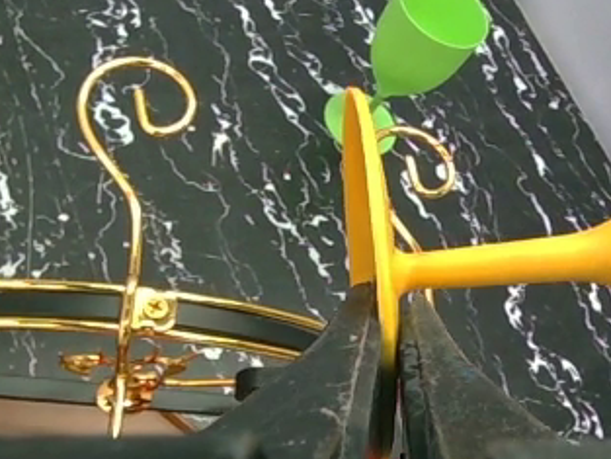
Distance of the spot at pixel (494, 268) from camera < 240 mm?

Yes.

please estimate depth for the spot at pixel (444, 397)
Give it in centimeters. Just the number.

9.0

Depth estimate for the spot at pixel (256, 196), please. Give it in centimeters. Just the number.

65.7

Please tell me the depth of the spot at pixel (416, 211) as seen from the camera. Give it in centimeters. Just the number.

71.3

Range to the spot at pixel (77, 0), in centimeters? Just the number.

68.6

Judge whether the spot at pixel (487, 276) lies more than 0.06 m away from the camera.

Yes.

